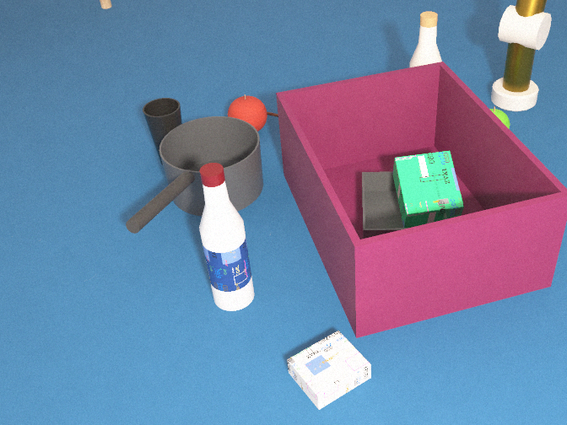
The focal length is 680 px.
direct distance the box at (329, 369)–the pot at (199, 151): 21.7 inches
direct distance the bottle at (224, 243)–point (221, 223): 1.2 inches
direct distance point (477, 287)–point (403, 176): 8.9 inches
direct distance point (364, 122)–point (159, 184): 15.2 inches
